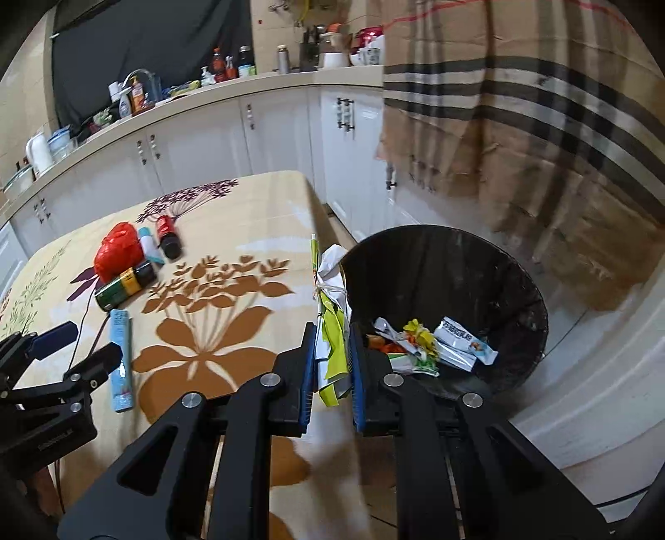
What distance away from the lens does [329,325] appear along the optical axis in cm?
10.4

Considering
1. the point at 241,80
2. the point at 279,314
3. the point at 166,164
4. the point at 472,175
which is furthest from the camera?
the point at 241,80

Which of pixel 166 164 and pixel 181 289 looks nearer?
pixel 181 289

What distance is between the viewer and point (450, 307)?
371 millimetres

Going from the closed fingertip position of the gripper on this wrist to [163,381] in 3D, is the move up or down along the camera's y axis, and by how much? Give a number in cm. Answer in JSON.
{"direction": "down", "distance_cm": 4.0}

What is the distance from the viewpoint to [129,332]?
0.520 ft

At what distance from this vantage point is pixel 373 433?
0.062 m

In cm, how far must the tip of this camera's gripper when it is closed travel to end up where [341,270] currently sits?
3.6

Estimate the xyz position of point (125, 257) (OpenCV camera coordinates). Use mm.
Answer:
(-214, -10, 199)

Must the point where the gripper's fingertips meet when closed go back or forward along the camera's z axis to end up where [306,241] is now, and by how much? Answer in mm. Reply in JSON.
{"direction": "forward", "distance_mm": 100}

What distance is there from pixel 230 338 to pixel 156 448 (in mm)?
118

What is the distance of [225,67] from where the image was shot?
1.111m

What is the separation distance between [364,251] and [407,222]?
0.371m

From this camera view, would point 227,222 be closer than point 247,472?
No

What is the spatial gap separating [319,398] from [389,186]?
62.4 cm

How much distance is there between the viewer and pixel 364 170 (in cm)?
80.8

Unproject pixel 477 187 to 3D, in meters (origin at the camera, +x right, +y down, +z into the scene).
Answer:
(0.230, -0.129, 0.351)

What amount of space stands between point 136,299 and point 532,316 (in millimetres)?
441

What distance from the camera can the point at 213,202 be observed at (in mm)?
305

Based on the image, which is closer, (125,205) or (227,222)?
(227,222)

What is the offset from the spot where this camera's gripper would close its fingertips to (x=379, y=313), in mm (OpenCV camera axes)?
(71, 35, 264)

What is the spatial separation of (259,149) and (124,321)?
1058 millimetres

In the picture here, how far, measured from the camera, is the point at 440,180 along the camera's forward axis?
40.2cm

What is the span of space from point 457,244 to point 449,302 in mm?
91

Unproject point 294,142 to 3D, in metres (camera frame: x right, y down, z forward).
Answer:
(-0.182, -0.572, 1.065)

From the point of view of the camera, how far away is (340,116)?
79.1 cm

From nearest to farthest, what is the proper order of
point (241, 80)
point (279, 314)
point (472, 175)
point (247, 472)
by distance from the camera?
point (247, 472)
point (279, 314)
point (472, 175)
point (241, 80)
